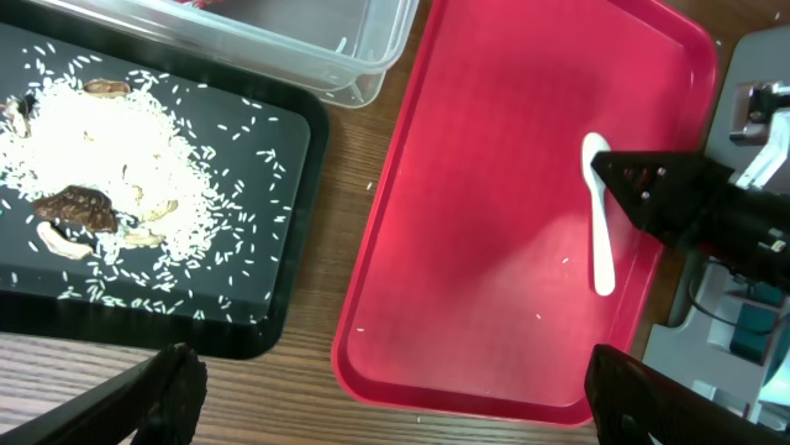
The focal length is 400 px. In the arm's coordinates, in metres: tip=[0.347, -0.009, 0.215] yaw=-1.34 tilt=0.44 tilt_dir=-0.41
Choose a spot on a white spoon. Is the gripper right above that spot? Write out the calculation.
White spoon: at (594, 144)
Spot straight below the gripper: (314, 236)
Offset right in the image ≈ 0.257 m
Offset up in the image ≈ 0.080 m
Image right, in the arm's axes = (cos(yaw), sin(yaw)) = (cos(-1.34), sin(-1.34)) = (0.229, -0.973)
Image up, in the arm's axes = (-sin(yaw), cos(yaw)) = (0.973, 0.229)
Move = offset right * image right + offset up * image up = 0.257 * (0.229, -0.973) + 0.080 * (0.973, 0.229) = (0.137, -0.232) m
New position = tip + move = (0.347, -0.009) + (0.137, -0.232) = (0.484, -0.241) m
Distance to move = sqrt(0.137^2 + (-0.232)^2) = 0.269 m
Lined up (within 0.02 m)? 0.269 >= 0.02, so no
